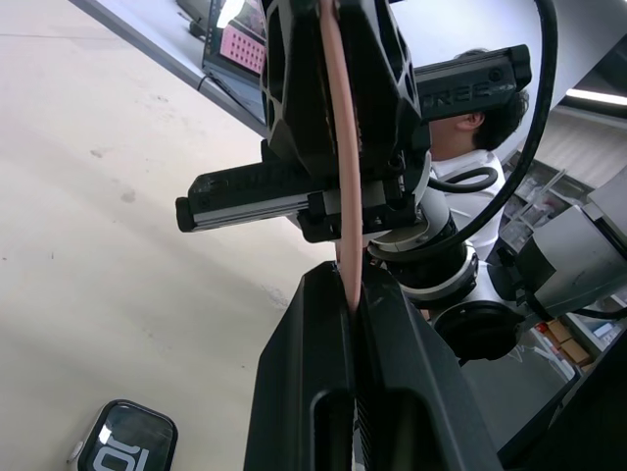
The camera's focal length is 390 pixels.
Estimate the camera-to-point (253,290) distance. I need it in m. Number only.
0.295
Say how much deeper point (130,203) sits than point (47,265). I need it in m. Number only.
0.087
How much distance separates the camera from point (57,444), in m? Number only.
0.142
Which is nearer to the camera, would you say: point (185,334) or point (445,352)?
point (445,352)
